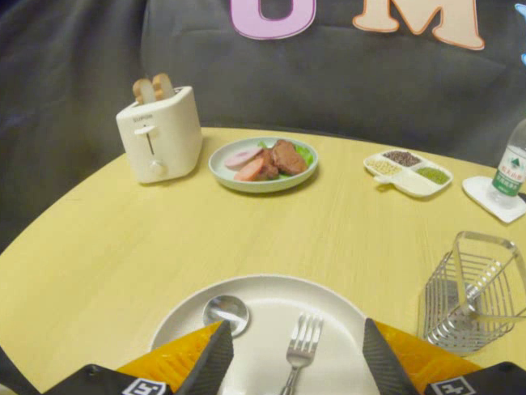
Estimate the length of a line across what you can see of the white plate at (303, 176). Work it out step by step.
Physical size ≈ 21.8 cm
Opposite edges: (209, 164), (318, 164)
Apparent size = 318 − 209 = 109 px
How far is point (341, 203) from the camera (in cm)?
42.8
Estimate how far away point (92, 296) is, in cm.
27.0
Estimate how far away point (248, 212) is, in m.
0.41
